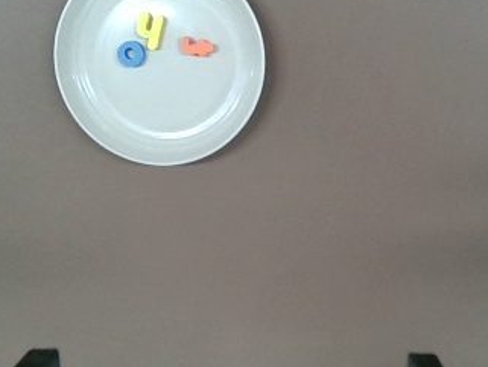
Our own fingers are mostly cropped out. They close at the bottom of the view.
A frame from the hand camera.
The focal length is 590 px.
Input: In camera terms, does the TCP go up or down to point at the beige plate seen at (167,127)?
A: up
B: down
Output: A
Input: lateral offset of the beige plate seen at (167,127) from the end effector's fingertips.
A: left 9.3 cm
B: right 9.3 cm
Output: A
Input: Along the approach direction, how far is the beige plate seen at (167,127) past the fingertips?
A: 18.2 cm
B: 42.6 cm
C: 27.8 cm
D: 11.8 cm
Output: B
